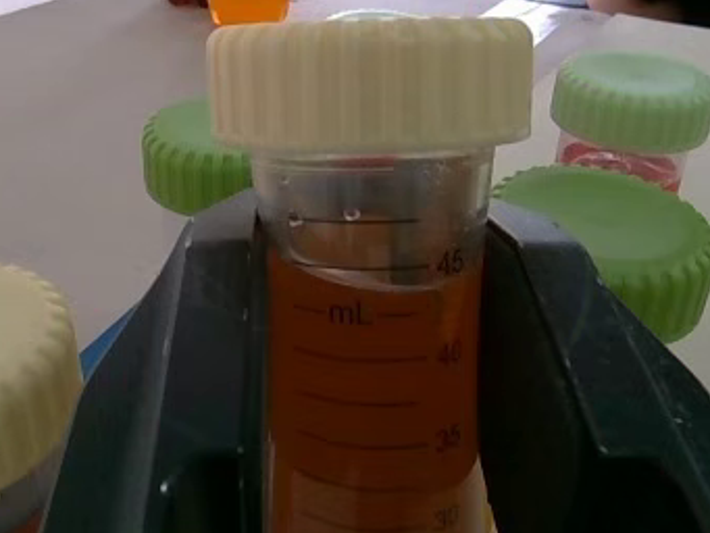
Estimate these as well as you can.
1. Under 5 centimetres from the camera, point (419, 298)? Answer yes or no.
no
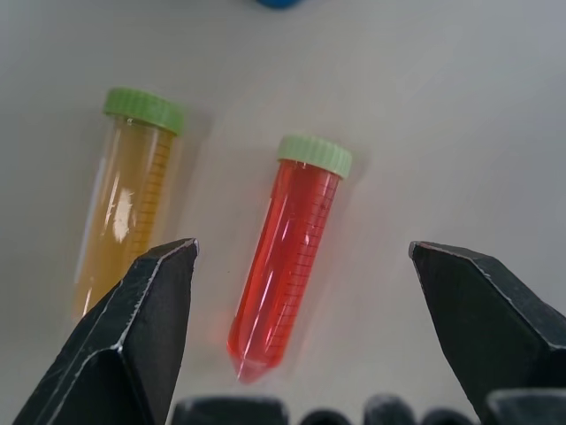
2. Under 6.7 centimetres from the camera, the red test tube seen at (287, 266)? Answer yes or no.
no
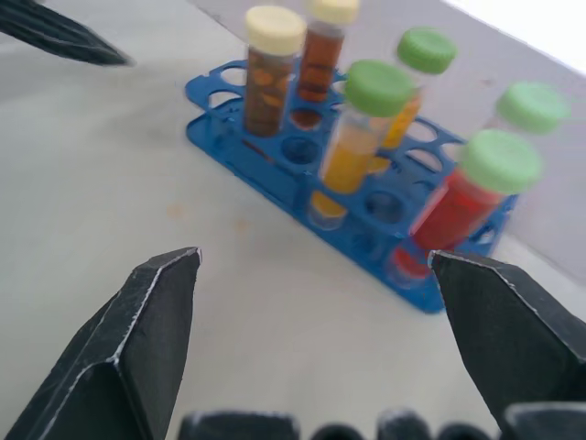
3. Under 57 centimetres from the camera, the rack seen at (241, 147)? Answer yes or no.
yes
